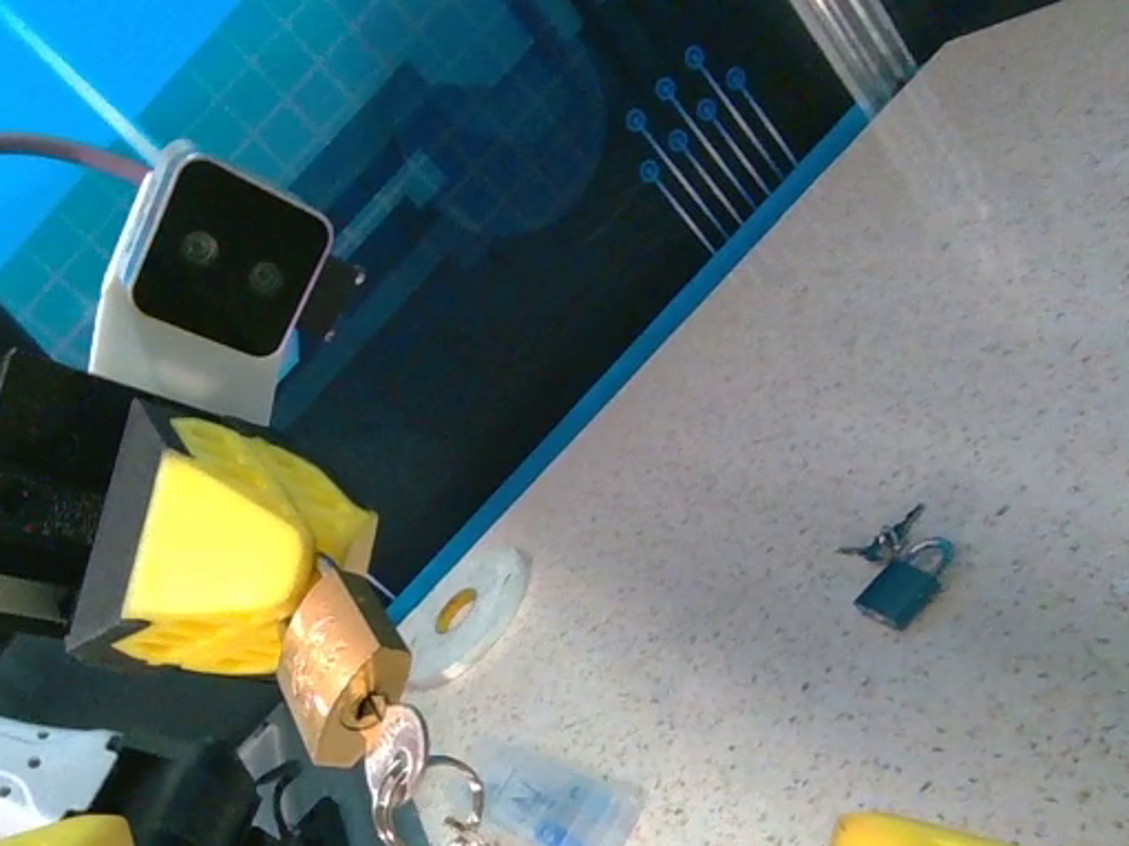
To grasp the small brass padlock at 898,595, the gripper must open about 0.9 in.
The depth of the key at 480,844 is 16.6 in.
The small brass padlock at 898,595 has a depth from the camera of 13.5 in.
